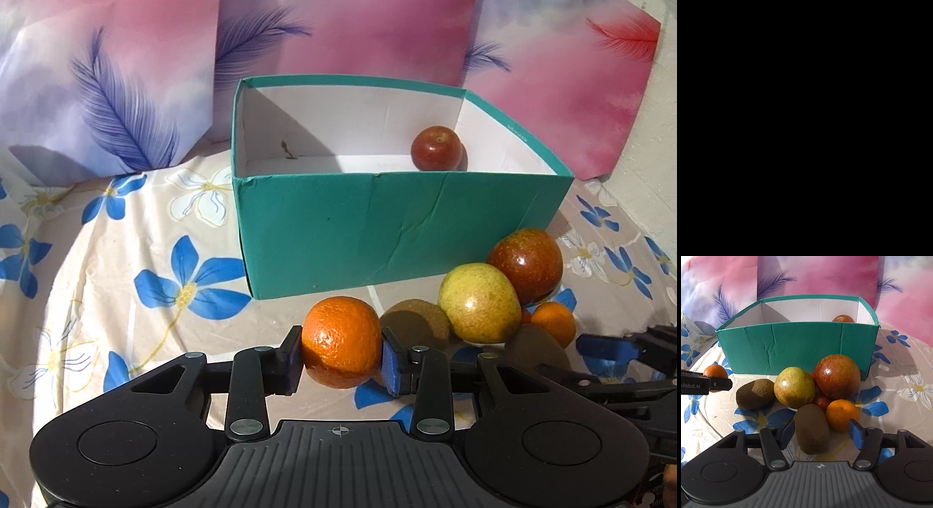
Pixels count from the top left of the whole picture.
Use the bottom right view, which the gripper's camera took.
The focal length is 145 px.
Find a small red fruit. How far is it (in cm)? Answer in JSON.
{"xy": [821, 401], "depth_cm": 20.5}
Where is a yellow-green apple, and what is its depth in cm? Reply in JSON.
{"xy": [794, 390], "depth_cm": 18.7}
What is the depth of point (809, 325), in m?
0.190
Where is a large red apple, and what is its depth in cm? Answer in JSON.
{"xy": [836, 376], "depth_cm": 18.5}
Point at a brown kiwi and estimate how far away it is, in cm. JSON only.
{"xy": [813, 428], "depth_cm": 16.2}
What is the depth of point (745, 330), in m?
0.199
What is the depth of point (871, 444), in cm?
7.3
